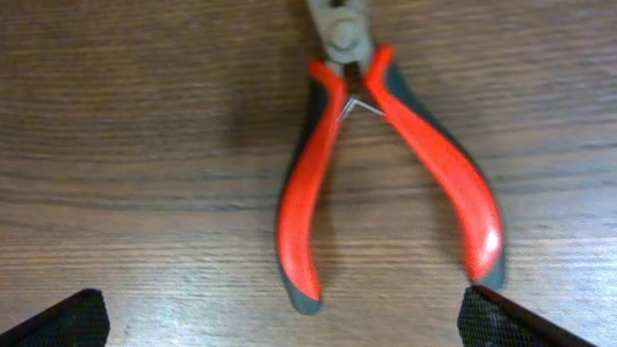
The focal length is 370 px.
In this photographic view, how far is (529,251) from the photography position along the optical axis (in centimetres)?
12.3

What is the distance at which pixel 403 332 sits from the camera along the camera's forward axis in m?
0.137

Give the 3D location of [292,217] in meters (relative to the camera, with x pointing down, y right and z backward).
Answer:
(0.014, -0.005, -0.119)

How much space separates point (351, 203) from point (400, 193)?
1.6 centimetres

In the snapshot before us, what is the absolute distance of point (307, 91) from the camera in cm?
11.9

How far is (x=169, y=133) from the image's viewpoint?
0.128 m

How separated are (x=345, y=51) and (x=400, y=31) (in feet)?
0.062

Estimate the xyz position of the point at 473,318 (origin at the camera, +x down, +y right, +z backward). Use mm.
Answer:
(35, 40, -92)

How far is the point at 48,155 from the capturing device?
0.448 feet

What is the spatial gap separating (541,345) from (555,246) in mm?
65

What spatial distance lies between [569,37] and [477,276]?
2.93 inches

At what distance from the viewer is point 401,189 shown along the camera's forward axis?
0.404 ft

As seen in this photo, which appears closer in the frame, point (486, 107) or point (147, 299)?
point (486, 107)

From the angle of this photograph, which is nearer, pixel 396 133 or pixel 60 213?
pixel 396 133

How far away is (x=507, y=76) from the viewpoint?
4.39 inches

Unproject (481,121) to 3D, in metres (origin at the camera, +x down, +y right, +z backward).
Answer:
(-0.016, 0.052, -0.115)

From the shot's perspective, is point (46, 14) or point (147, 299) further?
point (147, 299)

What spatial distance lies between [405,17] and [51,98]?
125mm

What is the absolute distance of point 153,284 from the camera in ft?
0.475

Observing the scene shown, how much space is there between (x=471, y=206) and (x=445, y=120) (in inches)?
1.06

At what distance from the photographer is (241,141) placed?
126mm
